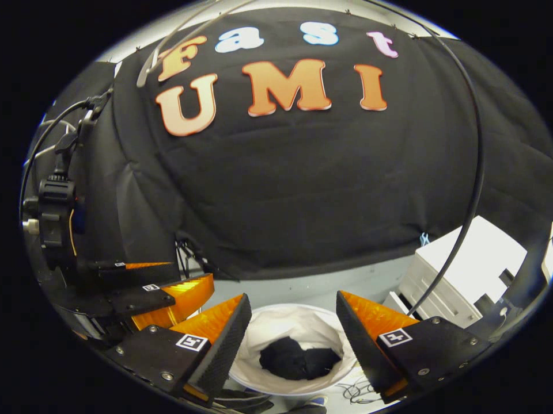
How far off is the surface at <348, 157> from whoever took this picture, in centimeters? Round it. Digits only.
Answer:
81
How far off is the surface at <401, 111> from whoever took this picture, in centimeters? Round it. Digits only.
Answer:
71
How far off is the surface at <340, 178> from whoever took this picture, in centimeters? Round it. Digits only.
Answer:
85
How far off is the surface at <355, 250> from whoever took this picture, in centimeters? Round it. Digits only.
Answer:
106
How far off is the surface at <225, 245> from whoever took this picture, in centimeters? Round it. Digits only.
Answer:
101
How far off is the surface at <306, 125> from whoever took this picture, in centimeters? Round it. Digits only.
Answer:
75
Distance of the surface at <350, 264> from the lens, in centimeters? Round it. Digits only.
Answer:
105
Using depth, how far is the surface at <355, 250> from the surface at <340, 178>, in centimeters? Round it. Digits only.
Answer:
55
